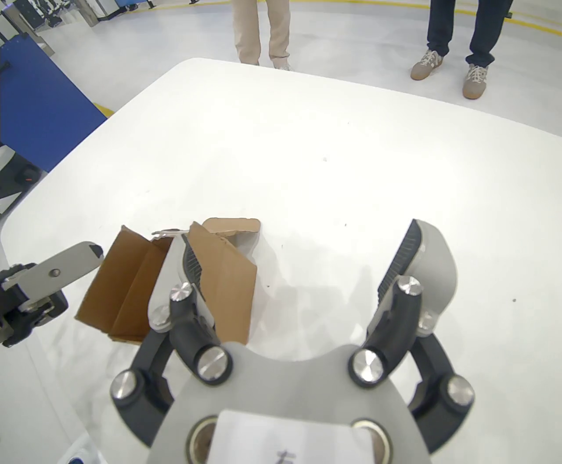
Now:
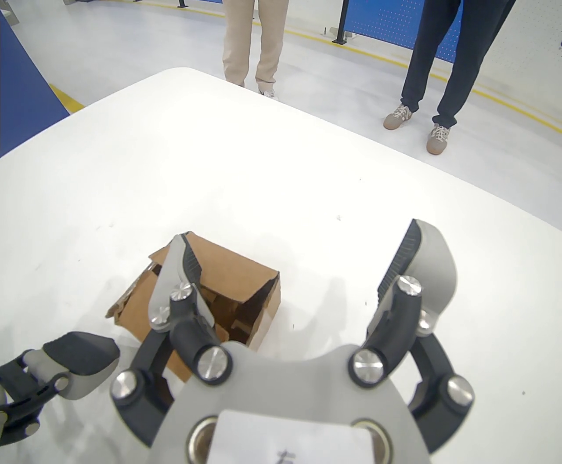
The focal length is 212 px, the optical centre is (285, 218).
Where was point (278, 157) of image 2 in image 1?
[272, 117]
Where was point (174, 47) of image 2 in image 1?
[191, 44]
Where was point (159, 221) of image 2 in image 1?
[179, 182]
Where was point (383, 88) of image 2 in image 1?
[409, 37]
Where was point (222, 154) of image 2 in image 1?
[225, 123]
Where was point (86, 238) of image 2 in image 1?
[130, 202]
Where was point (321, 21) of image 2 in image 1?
out of view
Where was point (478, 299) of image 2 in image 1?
[461, 213]
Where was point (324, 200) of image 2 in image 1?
[311, 145]
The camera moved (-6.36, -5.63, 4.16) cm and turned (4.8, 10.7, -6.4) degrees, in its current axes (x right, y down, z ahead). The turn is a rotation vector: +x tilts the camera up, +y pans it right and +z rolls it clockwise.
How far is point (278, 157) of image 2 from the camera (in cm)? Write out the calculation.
In image 1: (272, 117)
Lens distortion: small
Corrected for the turn = (272, 117) rotated by (-4.8, -10.7, 6.4) degrees = (243, 133)
Parallax in x = 243 - 278 = -35 px
Pixels from centre = 243 - 285 = -42 px
Depth = (focal length * move right - pixels from centre * move ahead) / parallax = (212 * (-6.36) - (-42) * 4.16) / (-35) = (-1348.32 - (-174.72)) / (-35) = -1173.6 / (-35) = 33.5 cm
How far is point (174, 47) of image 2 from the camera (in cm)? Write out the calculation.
In image 1: (191, 44)
Lens distortion: too large to triangulate
Depth: about 205.5 cm
